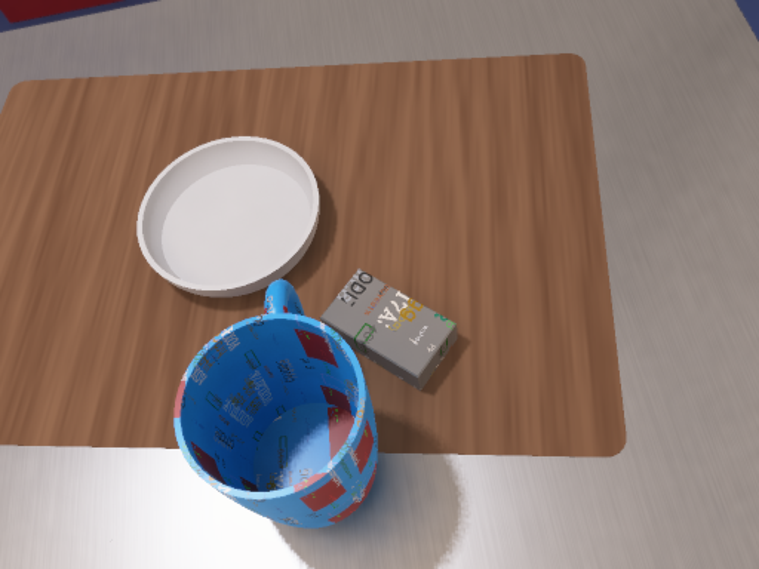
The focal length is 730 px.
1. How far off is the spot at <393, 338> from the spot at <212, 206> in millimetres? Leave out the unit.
148
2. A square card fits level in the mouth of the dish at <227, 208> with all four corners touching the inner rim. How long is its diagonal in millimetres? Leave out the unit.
99
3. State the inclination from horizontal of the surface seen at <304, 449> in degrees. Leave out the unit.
0
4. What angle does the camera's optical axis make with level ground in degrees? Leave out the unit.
60
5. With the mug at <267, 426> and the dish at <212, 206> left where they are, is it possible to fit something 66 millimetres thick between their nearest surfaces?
No.
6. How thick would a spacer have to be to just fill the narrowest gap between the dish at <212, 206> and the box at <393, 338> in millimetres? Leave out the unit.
33
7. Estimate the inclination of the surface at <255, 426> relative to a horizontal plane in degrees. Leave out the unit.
82
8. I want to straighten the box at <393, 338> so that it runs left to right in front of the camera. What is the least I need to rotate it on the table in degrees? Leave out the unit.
35
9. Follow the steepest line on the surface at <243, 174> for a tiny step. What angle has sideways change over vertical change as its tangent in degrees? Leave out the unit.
90
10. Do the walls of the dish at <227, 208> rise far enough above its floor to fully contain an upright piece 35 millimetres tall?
No.
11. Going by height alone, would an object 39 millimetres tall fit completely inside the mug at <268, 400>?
Yes.
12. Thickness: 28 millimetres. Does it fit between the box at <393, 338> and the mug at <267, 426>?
No.
